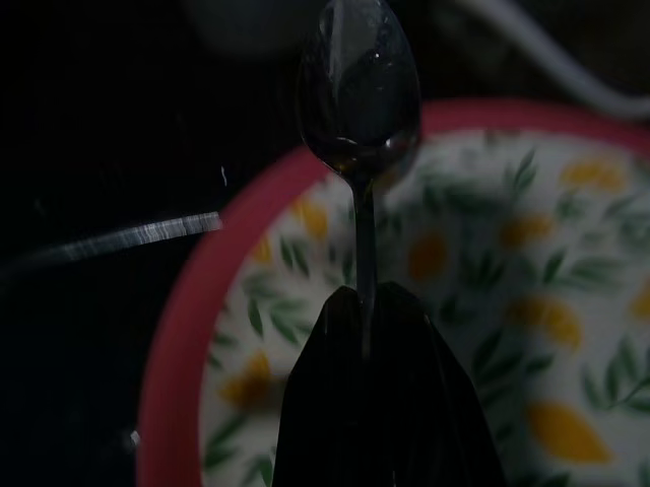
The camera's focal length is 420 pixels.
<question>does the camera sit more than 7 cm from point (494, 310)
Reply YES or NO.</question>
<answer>YES</answer>
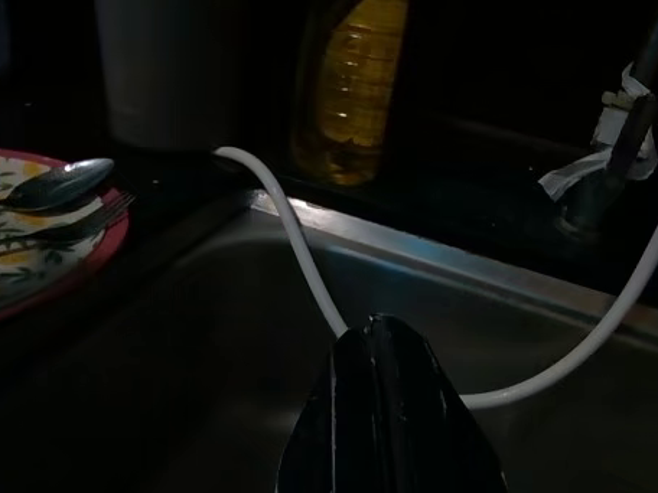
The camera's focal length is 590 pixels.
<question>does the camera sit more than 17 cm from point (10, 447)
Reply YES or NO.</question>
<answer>YES</answer>
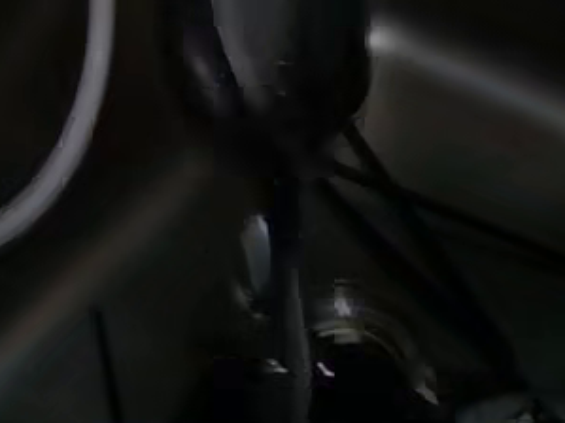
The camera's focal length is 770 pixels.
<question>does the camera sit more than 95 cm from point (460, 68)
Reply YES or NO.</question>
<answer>NO</answer>
